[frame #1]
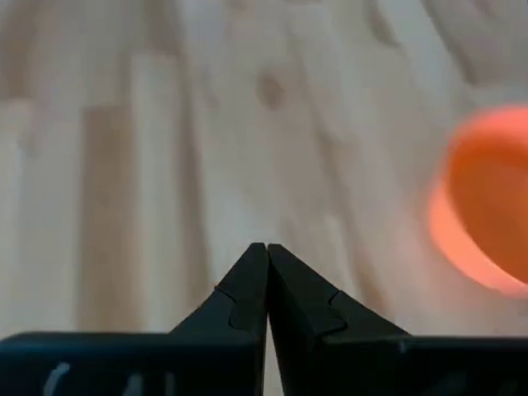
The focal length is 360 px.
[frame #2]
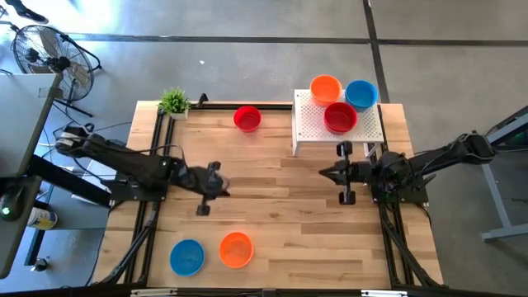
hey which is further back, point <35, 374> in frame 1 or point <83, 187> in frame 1 It's point <83, 187> in frame 1.
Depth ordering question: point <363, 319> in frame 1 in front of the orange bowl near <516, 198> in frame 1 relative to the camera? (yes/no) Yes
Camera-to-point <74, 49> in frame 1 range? Roughly 28.1 centimeters.
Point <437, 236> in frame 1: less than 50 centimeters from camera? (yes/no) Yes
